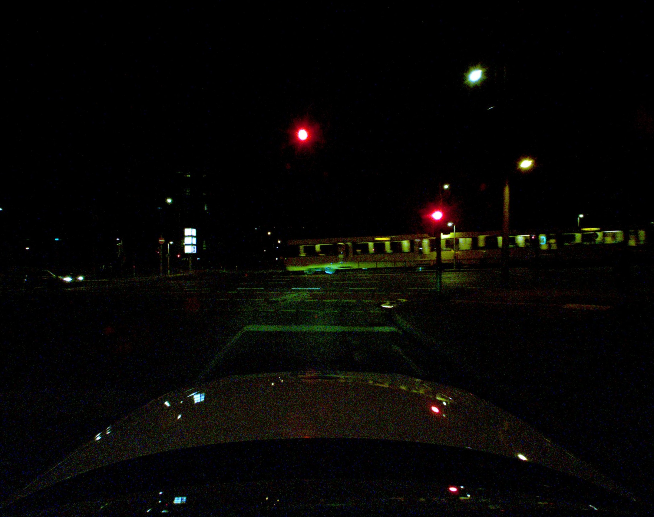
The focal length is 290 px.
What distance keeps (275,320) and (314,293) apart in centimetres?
595

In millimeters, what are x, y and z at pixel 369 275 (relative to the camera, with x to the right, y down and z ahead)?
(3437, 1367, 23914)

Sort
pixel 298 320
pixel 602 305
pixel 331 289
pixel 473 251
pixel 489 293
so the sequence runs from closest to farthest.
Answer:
pixel 298 320
pixel 602 305
pixel 489 293
pixel 331 289
pixel 473 251

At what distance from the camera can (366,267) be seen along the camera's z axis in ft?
92.7

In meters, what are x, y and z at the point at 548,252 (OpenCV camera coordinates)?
(19.93, -0.56, 27.69)

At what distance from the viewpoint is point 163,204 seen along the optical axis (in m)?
60.0

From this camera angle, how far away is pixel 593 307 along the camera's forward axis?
7947 millimetres

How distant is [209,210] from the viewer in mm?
64778

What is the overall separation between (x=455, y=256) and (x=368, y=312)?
21264 mm

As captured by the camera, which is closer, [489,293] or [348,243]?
[489,293]

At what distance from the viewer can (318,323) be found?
7088mm

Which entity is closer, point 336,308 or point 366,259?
point 336,308

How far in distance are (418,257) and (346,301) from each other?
62.5 ft

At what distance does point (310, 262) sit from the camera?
28.4 metres

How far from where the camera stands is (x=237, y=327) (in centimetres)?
657

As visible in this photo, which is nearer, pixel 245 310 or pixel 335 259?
pixel 245 310

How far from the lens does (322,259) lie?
2836cm

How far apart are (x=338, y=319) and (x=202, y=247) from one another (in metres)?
59.6

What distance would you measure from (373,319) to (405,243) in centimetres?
2161

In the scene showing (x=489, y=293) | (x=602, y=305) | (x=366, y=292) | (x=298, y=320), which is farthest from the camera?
(x=366, y=292)

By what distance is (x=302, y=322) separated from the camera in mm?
7227

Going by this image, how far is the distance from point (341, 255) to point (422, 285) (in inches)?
487

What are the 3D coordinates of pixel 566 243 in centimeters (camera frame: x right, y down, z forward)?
(2264, -143, 2927)
